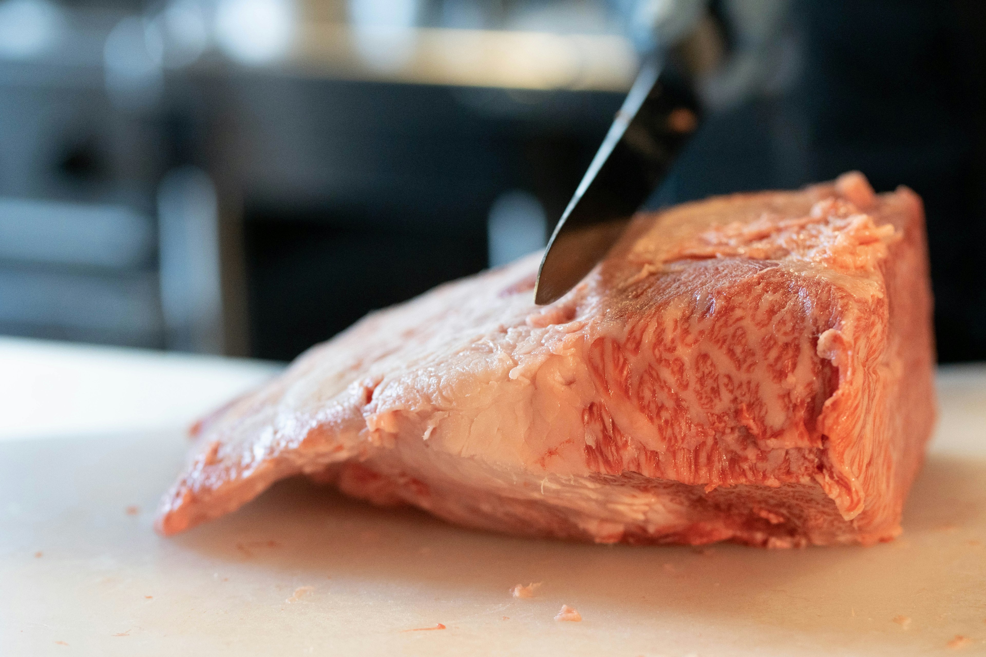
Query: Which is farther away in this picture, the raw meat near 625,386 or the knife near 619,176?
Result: the knife
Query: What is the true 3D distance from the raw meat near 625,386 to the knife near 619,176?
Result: 11.3 cm
